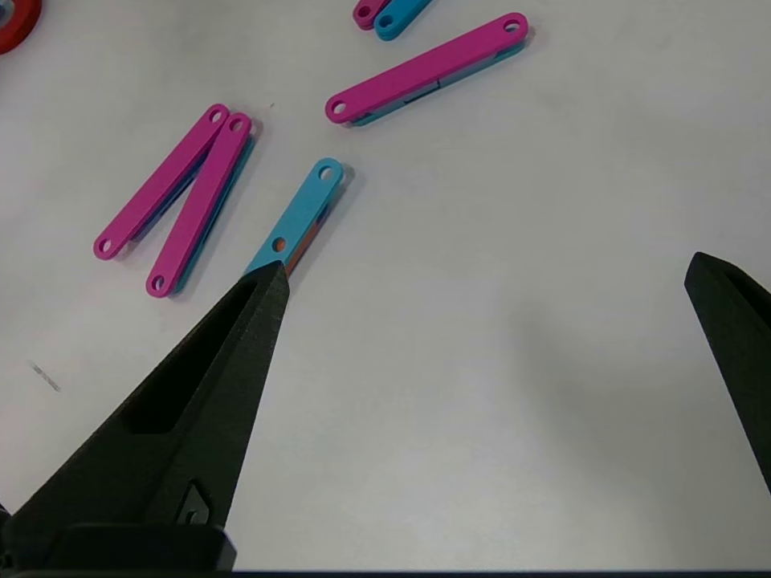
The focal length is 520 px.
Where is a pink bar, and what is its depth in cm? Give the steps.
Position in the image: (216, 169)
Edges: (155, 296), (243, 114)
Span in the image = sqrt((243 - 155)^2 + (296 - 114)^2) = 202 px
Real span ≈ 12.8 cm
Distance from the camera = focal length * real span / span in the image = 520 * 12.8 / 202 = 33.0 cm
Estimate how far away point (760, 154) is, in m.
0.254
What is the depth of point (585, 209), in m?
0.270
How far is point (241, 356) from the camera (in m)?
0.096
